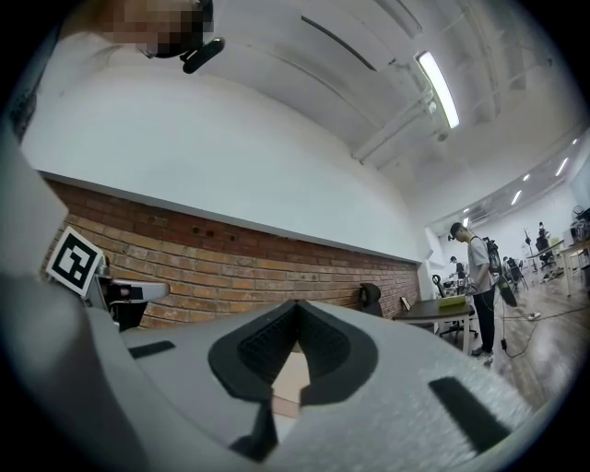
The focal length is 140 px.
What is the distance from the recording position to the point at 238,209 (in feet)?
2.071

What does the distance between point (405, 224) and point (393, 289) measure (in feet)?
4.186

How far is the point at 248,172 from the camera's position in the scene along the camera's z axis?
0.738 m

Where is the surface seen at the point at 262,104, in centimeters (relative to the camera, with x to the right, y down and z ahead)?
(-37.4, -133.9, 112.7)

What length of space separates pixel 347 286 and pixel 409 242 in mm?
1712

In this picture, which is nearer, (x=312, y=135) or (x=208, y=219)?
(x=208, y=219)

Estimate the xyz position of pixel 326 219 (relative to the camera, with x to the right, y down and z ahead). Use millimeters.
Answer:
(200, -85, 948)

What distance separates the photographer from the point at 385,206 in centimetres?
174.7

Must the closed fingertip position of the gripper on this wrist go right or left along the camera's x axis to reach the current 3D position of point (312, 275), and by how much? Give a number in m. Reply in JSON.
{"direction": "right", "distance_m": 0.107}

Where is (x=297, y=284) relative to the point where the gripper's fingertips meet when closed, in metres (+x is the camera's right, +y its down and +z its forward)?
(0.003, 0.264, 0.703)

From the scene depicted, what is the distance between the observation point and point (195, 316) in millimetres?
479

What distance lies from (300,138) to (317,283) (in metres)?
1.287

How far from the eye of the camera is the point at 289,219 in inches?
30.56

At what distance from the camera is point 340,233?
978 mm

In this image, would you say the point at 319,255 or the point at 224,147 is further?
the point at 319,255

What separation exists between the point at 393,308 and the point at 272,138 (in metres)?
2.095

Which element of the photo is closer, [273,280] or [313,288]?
[273,280]

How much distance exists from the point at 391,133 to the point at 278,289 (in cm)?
210.9

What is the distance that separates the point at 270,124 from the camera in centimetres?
104.3

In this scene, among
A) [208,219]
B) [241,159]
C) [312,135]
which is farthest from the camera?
[312,135]

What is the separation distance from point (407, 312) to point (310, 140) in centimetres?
227.8

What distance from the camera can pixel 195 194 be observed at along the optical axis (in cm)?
54.0

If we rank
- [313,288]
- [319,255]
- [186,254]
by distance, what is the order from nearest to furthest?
[186,254], [313,288], [319,255]

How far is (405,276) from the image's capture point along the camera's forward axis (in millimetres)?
1744

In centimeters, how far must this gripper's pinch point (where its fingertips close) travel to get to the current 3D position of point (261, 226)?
62.3

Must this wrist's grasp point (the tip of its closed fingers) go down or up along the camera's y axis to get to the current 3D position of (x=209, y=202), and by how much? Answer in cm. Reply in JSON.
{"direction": "up", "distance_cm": 18.9}

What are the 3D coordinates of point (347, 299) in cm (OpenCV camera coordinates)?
(37.9, 51.7, 97.7)
